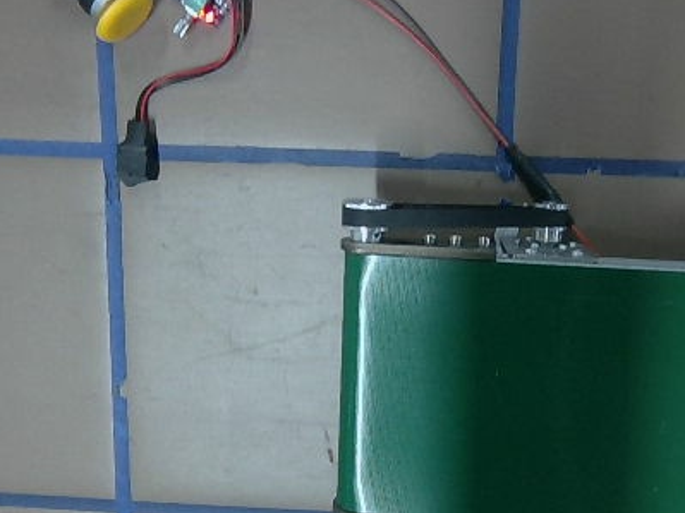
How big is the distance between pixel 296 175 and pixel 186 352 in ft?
0.44

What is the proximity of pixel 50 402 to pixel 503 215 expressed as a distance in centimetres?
32.1

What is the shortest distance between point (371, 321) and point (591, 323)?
115 mm

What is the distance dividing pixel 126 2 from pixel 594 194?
289mm

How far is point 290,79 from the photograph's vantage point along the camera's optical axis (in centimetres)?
47.6

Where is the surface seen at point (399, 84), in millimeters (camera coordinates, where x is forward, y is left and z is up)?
(469, -33, 101)

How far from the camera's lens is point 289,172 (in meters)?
0.49

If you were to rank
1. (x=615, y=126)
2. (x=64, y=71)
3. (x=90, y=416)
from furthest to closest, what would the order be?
(x=90, y=416) > (x=64, y=71) > (x=615, y=126)

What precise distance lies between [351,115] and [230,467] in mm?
242

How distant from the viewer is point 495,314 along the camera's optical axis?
1.355 ft

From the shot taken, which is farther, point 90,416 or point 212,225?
point 90,416

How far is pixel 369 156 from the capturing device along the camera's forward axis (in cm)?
47.8

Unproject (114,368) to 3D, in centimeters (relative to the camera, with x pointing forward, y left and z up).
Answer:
(52.4, 14.7, -7.2)

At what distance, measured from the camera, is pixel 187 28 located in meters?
0.47

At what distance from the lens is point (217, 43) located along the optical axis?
47.7 centimetres

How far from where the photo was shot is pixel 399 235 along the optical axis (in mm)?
425

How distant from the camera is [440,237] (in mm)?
424

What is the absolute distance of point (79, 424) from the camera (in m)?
0.53

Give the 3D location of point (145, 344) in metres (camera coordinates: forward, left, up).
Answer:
(0.518, 0.126, -0.056)

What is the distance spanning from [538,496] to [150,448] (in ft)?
0.84

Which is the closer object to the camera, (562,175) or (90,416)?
(562,175)

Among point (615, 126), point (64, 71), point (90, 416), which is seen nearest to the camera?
point (615, 126)

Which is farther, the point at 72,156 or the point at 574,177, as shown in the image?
the point at 72,156
